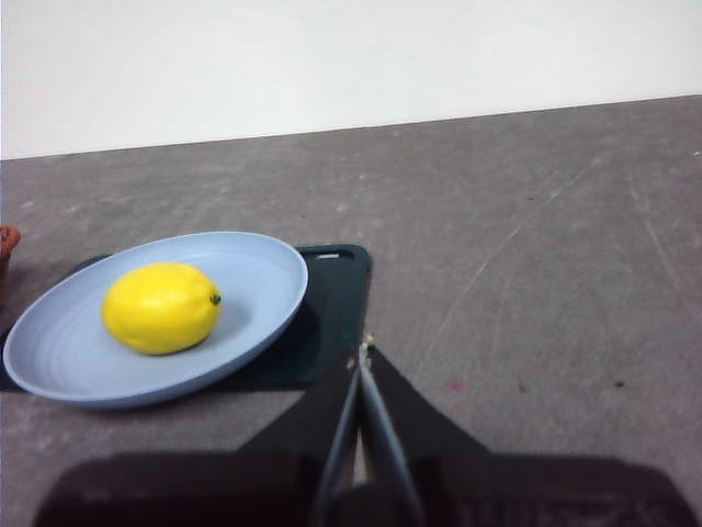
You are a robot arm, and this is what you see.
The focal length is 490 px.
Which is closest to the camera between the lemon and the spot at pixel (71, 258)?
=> lemon
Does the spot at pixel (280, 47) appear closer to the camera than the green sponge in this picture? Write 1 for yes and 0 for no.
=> no green sponge visible
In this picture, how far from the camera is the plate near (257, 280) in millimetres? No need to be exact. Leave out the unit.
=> 388
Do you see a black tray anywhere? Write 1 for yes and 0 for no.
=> 1
